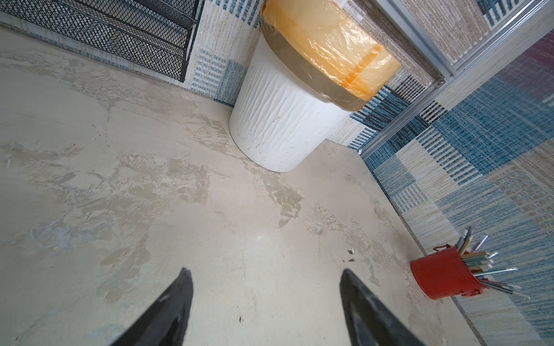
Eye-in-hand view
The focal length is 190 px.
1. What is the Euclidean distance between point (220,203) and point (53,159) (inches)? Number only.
9.0
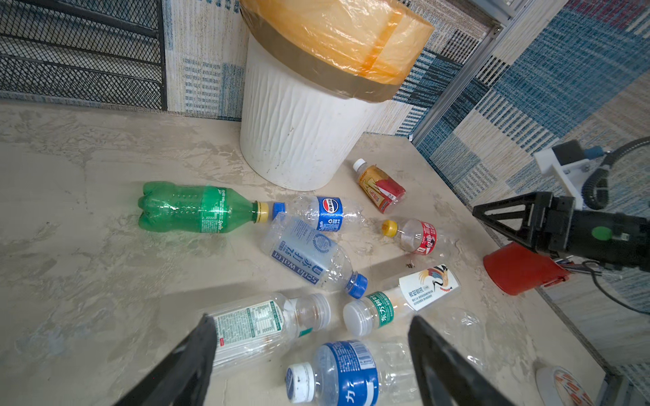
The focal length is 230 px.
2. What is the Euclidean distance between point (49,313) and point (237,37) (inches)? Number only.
17.9
